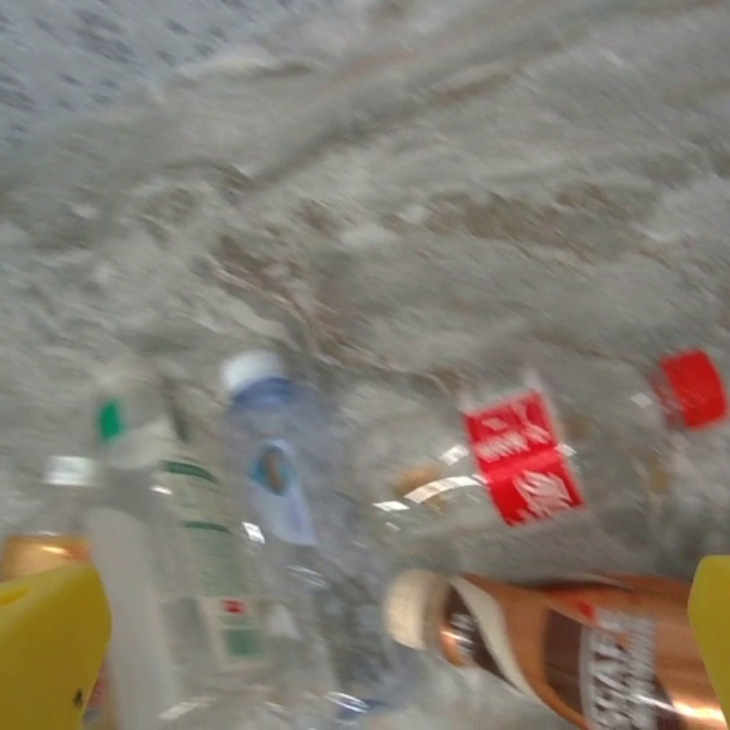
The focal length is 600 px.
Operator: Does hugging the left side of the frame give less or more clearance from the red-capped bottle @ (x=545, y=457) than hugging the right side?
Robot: More.
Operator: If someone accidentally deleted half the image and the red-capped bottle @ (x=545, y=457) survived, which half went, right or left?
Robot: Left.
